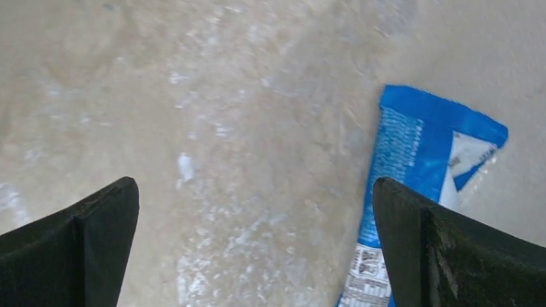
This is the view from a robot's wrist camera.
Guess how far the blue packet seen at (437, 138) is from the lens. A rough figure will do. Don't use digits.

Eight inches

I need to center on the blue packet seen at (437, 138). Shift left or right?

Right

